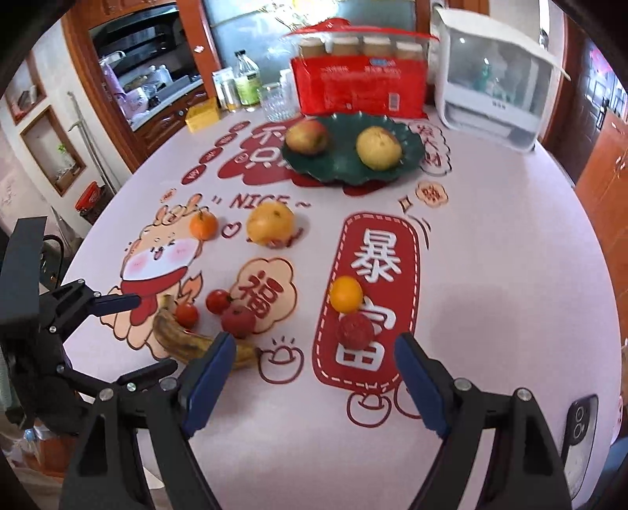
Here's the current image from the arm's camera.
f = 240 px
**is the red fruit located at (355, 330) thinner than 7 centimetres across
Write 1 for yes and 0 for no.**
1

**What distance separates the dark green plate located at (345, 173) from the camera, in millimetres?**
333 millimetres

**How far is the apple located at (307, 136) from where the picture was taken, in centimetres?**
32.5 centimetres

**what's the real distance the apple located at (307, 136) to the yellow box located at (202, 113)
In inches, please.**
18.1 inches

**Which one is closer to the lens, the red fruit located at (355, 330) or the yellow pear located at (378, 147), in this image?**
the red fruit

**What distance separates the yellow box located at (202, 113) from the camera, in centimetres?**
53.6 centimetres

